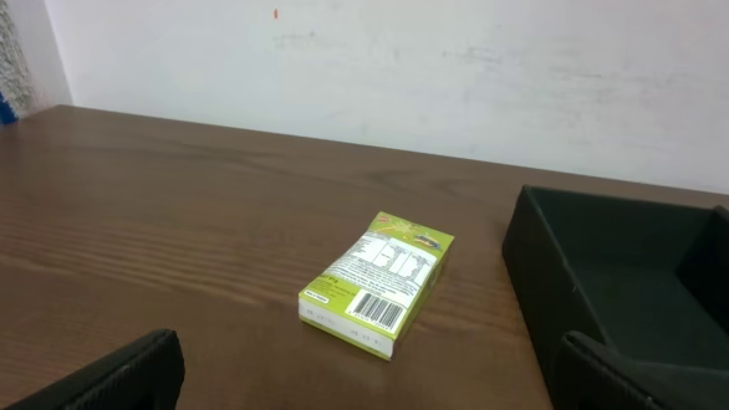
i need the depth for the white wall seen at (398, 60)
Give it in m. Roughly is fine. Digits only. 0.56
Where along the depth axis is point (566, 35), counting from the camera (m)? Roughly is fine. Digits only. 0.52
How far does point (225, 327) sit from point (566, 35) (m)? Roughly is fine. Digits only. 0.53
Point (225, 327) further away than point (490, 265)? nope
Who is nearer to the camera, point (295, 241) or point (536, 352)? point (536, 352)
